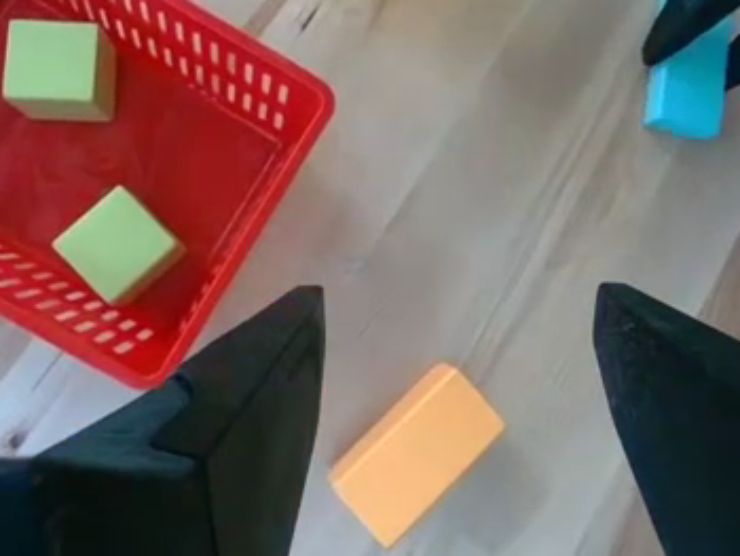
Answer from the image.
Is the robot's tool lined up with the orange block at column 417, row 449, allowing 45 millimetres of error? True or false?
False
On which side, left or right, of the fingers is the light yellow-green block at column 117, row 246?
Left
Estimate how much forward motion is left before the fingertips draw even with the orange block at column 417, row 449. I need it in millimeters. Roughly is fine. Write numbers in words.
One hundred three millimetres
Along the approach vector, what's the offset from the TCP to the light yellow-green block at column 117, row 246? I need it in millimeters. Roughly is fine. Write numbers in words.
One hundred eighteen millimetres
